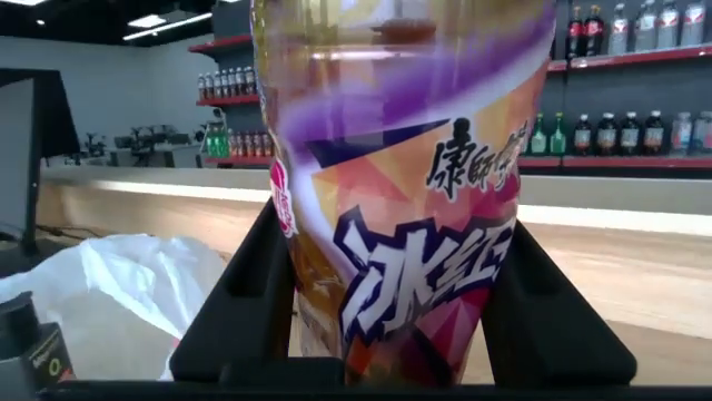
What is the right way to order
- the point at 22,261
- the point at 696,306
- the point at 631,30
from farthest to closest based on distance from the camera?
the point at 631,30
the point at 22,261
the point at 696,306

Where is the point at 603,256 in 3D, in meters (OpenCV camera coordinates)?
(0.243, 0.053, 0.351)

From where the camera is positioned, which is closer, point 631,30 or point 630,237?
point 630,237

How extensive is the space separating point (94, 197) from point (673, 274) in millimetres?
979

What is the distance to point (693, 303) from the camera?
1.072 ft

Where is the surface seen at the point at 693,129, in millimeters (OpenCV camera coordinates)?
(1229, -262, 1300)

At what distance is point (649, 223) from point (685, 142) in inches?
54.81

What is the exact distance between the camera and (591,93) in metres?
1.566

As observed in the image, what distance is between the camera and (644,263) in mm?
335

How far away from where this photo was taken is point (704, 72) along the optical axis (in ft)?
4.499

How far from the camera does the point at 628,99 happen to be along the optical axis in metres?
1.510

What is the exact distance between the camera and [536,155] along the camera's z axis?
157.5cm

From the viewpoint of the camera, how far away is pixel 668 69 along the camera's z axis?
1.417 metres

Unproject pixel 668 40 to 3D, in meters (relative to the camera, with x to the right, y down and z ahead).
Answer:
(1.192, -0.613, 1.363)

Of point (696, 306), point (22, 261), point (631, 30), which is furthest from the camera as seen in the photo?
point (631, 30)

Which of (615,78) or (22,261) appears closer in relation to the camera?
(22,261)

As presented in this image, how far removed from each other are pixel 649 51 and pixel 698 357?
1.548 m

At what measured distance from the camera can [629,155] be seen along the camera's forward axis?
4.583 ft

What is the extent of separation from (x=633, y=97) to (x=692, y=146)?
0.311 meters

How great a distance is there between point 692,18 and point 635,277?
60.91 inches

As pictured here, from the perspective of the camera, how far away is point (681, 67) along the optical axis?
4.581 ft

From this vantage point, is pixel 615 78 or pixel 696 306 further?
pixel 615 78

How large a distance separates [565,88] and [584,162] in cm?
37.6
